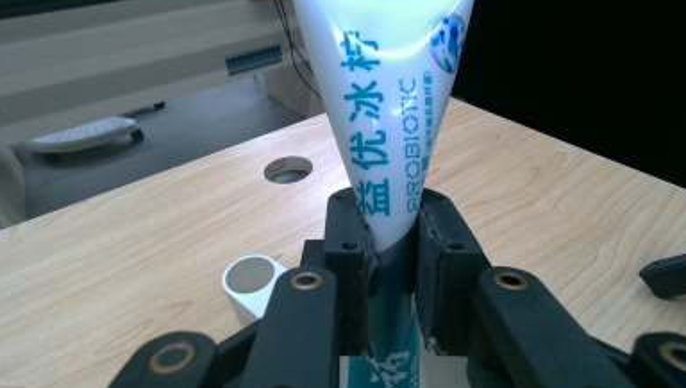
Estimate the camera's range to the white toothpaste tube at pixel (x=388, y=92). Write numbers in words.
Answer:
eight centimetres
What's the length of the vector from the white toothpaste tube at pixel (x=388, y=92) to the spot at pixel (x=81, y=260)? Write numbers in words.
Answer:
thirty-two centimetres
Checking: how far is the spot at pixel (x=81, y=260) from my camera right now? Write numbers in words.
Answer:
thirty-one centimetres
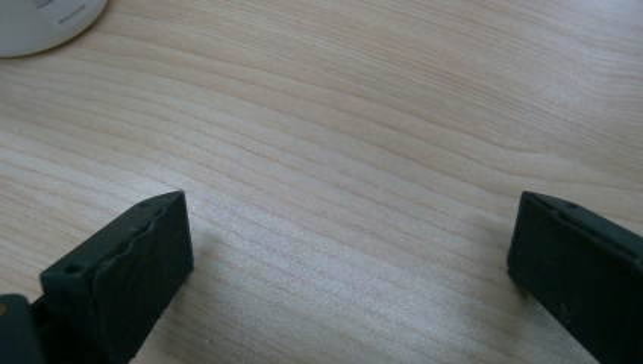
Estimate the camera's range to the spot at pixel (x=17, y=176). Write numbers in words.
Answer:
eleven centimetres
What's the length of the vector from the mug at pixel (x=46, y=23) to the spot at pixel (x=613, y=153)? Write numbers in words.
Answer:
twenty-one centimetres
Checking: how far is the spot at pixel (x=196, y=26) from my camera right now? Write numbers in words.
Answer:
fourteen centimetres
